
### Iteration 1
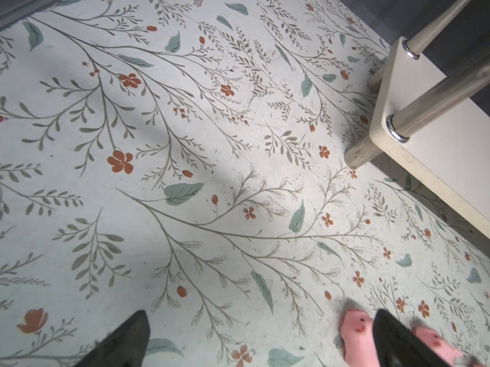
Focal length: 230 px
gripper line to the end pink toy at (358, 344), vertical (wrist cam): down: 94mm
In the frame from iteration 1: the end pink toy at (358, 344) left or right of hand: right

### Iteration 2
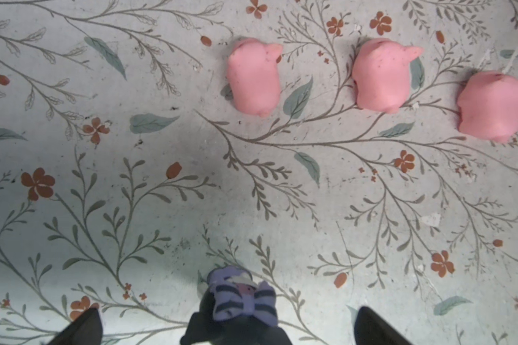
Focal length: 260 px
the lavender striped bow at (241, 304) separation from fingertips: 22mm

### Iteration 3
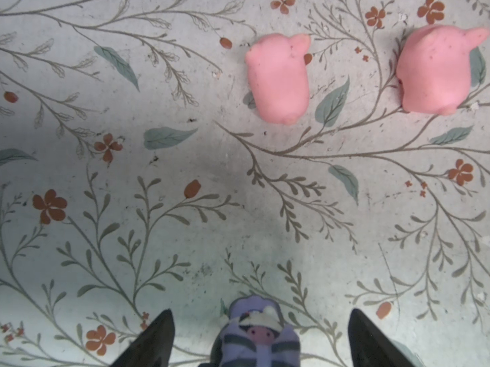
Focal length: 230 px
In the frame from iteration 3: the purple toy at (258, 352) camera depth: 82mm
